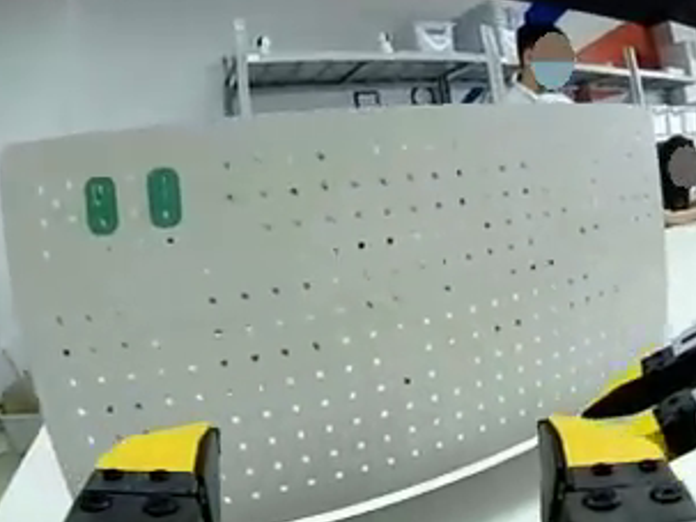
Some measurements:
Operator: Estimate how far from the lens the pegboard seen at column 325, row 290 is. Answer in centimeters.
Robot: 40.3 cm
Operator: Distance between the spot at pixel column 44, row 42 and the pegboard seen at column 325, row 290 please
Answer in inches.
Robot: 114.4 in
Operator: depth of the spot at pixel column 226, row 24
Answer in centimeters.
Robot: 272.2 cm
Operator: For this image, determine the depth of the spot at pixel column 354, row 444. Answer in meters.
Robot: 0.422 m
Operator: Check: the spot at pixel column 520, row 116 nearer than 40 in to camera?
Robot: Yes
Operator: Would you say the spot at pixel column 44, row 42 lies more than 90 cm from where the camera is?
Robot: Yes
